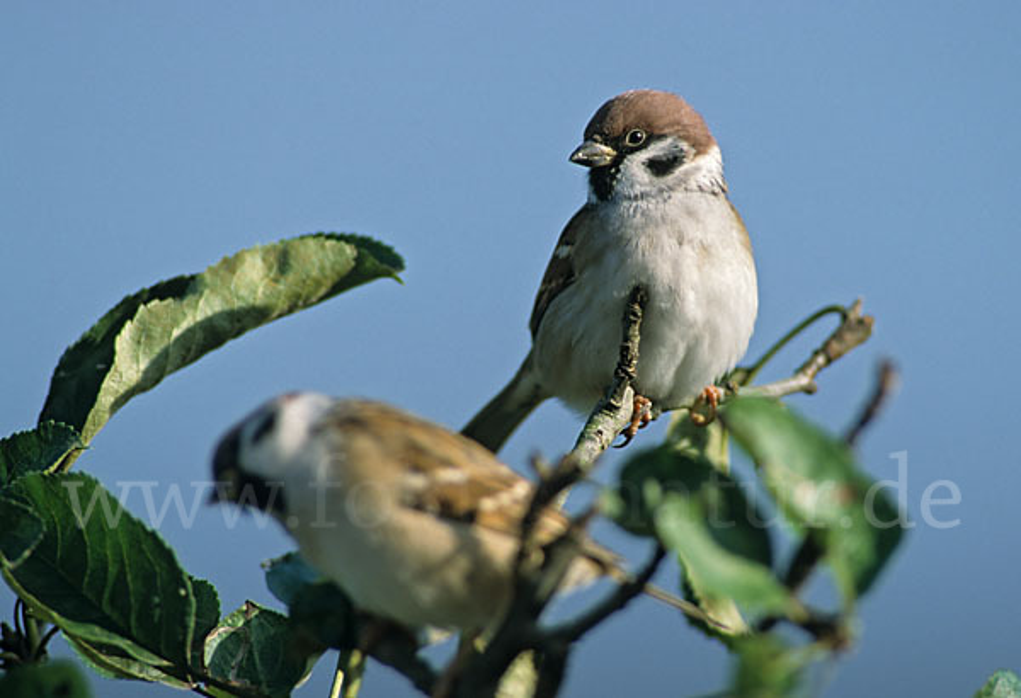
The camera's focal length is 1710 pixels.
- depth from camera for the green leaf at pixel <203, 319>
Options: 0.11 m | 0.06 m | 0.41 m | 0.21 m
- 0.41 m
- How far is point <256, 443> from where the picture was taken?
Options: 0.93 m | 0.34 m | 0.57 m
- 0.34 m
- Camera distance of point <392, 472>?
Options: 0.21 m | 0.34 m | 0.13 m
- 0.34 m
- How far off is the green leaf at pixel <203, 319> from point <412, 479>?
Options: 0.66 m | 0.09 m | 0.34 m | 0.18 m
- 0.09 m
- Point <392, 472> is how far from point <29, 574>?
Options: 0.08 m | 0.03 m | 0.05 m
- 0.08 m
